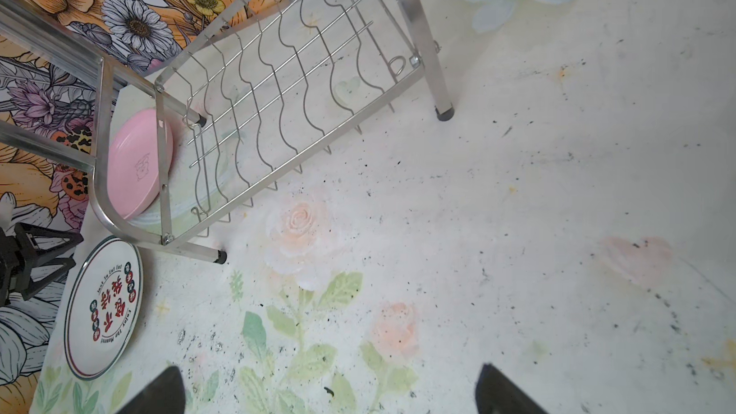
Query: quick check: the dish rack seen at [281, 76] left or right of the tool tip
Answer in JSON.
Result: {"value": "left"}
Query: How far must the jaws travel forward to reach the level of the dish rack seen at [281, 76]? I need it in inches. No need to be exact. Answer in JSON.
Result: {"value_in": 16}
